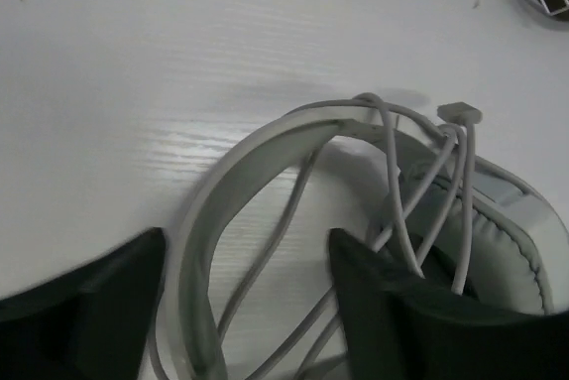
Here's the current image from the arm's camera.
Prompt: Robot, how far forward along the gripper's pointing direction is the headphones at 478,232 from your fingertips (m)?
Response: 0.009 metres

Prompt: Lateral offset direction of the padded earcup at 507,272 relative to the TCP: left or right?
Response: right

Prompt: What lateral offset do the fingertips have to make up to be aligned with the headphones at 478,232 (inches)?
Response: right: 3.9 inches

